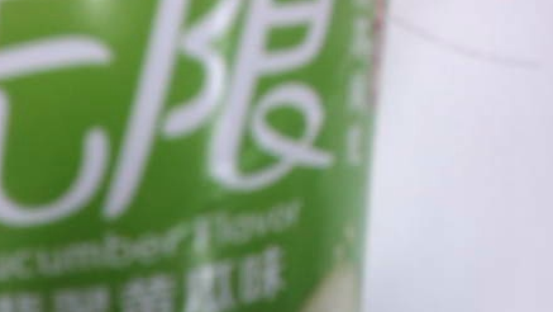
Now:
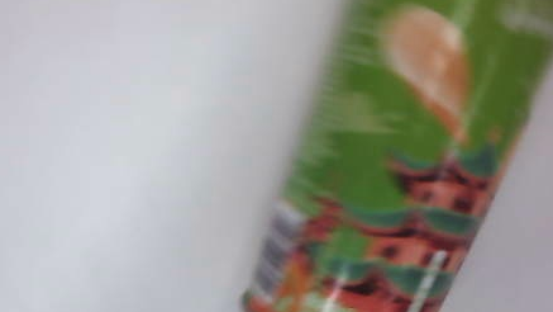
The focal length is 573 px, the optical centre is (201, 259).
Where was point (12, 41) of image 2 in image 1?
out of view
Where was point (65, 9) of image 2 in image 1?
out of view
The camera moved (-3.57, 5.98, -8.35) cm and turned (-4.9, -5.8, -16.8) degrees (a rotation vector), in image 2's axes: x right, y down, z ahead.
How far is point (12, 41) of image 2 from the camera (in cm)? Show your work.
Same point in image 1: out of view, so can't triangulate
Depth ≈ 25.4 cm
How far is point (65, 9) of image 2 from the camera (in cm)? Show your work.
Same point in image 1: out of view, so can't triangulate
Depth ≈ 24.4 cm
